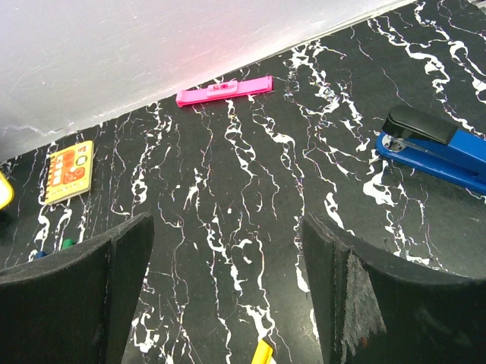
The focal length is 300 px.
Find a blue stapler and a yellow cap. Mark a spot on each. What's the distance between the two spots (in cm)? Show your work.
Blue stapler: at (418, 139), depth ≈ 29.7 cm
Yellow cap: at (263, 352), depth ≈ 27.7 cm
Offset across the image ≈ 25.5 cm
Depth offset = 29.7 - 27.7 = 2.0 cm
Straight-line distance = sqrt(offset across the image^2 + depth offset^2) = sqrt(25.5^2 + 2.0^2) = 25.6 cm
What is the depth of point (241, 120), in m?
0.443
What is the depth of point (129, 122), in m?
0.520
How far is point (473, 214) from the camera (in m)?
0.290
